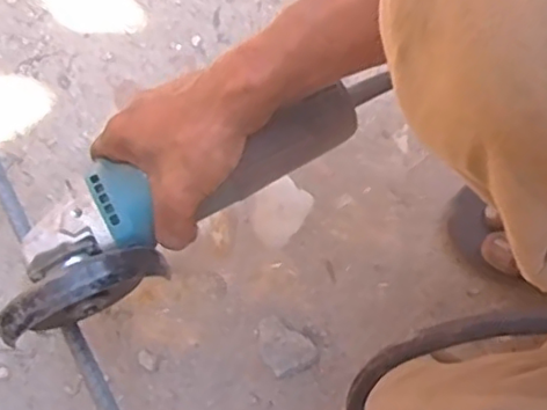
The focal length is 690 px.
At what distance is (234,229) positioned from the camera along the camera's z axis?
0.621 meters

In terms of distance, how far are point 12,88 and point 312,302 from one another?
13.55 inches

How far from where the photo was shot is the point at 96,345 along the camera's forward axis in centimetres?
57.4

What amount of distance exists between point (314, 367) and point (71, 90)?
1.117ft

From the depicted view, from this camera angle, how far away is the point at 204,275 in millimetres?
605

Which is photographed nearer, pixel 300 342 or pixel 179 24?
pixel 300 342

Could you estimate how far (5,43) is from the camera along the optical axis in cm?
66.4

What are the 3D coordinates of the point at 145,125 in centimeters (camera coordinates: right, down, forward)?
(-8.0, -5.0, 43.3)

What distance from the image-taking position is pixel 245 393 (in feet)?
1.907

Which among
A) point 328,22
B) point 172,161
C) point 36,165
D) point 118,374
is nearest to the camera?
point 328,22

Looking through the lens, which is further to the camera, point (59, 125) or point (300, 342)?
point (59, 125)

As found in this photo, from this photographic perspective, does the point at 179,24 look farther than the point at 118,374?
Yes

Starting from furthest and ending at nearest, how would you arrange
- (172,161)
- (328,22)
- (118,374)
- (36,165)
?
(36,165), (118,374), (172,161), (328,22)

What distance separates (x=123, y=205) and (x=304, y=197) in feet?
0.737

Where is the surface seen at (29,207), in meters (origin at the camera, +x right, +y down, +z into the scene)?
(-0.217, 0.003, 0.615)

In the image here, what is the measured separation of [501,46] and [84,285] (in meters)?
0.314

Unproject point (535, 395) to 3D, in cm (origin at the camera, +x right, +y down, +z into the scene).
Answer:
(11.4, 8.3, 29.8)

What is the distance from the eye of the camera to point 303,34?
37.7cm

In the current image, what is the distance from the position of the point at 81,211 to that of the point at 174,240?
6.2 cm

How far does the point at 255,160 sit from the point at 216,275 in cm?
17.6

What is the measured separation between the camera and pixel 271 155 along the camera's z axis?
46.0 cm

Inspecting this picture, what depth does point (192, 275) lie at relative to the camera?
0.605 m

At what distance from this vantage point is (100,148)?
468mm
